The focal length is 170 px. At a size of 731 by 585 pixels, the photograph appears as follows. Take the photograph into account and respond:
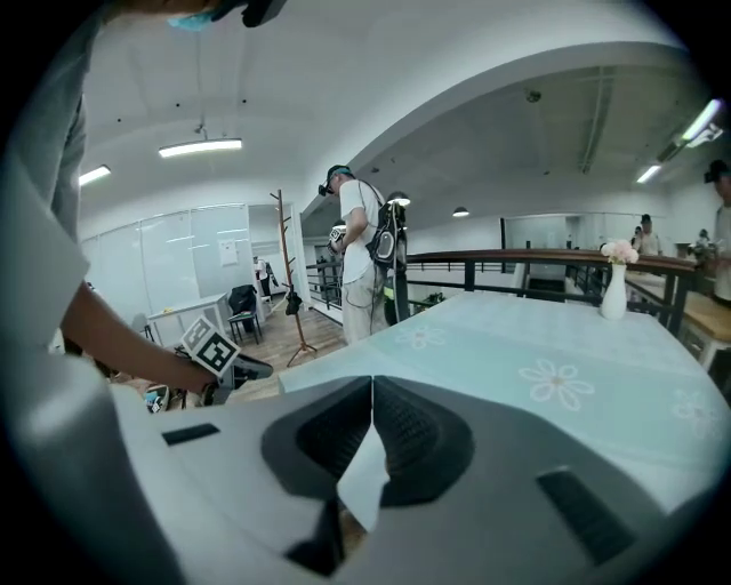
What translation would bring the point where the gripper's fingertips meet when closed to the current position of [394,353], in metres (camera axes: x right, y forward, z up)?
(0.064, 0.322, -0.108)

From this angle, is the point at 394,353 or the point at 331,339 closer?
the point at 394,353

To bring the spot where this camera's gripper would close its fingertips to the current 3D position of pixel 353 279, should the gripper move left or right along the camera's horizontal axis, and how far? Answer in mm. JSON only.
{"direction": "left", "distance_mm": 103}

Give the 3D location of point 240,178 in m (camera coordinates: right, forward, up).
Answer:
(-2.500, 2.456, 2.129)

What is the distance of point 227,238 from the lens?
259.7 centimetres

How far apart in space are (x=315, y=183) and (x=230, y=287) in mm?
2446

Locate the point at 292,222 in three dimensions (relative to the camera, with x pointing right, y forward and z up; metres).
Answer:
(-1.723, 3.413, 1.496)

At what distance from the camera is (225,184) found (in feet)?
7.631

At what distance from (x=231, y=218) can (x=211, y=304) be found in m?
1.913

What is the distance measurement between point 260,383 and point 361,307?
1320mm

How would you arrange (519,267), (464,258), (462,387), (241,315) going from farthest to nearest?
(519,267), (241,315), (464,258), (462,387)

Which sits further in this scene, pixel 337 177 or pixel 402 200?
pixel 402 200

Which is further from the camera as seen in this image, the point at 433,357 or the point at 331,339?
the point at 331,339

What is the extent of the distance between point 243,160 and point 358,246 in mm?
3360

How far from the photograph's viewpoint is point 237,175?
2.396m

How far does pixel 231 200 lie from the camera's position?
2.482m

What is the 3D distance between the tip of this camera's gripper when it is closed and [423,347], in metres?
0.373

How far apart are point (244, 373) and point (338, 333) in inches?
84.25

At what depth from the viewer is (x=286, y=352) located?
1929 mm

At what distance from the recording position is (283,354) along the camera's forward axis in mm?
1877

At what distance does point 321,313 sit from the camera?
3265 millimetres

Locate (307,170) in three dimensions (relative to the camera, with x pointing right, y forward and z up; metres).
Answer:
(-1.233, 2.797, 2.298)

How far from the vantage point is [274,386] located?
1.340 m

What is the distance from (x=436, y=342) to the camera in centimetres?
45.7

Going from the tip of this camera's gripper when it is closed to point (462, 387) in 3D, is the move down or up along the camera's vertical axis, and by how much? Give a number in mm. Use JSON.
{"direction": "down", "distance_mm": 128}

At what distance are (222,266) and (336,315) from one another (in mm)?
2345

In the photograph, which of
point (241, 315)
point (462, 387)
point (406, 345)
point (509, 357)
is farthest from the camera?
point (241, 315)
